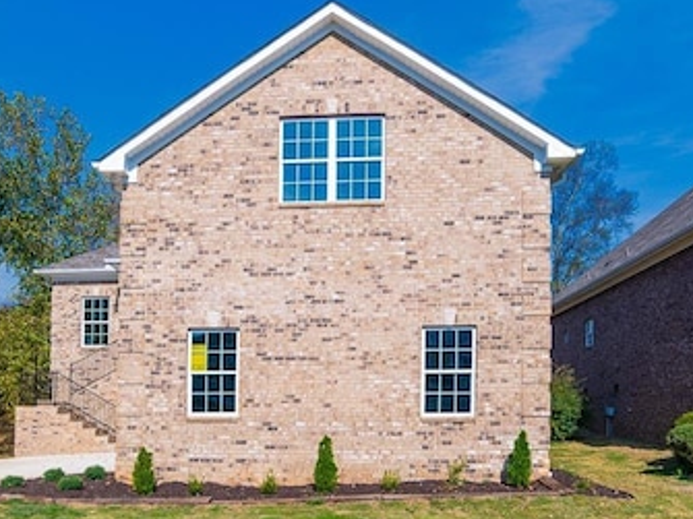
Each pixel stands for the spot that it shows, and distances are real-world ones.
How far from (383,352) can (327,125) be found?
4105 mm

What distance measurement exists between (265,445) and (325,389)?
140cm

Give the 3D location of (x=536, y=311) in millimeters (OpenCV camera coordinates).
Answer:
(3140, 860, 12936)

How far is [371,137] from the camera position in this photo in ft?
43.5

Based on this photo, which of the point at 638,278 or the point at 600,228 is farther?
the point at 600,228

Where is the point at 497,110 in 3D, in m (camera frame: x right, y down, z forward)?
(2.52, -2.53, 13.02)

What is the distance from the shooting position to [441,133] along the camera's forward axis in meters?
13.2

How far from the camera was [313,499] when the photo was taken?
38.5 ft

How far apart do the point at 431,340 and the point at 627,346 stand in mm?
13116

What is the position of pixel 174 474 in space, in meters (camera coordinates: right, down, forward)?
(-2.97, 3.70, 12.70)

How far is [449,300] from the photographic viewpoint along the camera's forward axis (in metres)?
13.0

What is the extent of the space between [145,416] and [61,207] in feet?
74.3

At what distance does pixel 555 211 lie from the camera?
44864mm

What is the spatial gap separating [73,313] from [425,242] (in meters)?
12.9

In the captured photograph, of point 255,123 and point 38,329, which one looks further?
point 38,329

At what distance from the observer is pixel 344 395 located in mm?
12790

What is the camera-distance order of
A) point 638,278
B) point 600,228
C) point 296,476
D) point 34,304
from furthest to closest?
1. point 600,228
2. point 34,304
3. point 638,278
4. point 296,476

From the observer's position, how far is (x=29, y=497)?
11.7 metres

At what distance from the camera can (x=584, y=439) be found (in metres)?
24.1

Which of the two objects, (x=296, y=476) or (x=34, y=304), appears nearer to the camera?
(x=296, y=476)

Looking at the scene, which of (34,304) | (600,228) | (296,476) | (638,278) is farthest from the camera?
(600,228)

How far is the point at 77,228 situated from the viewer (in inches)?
1268

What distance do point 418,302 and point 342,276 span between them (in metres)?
1.37
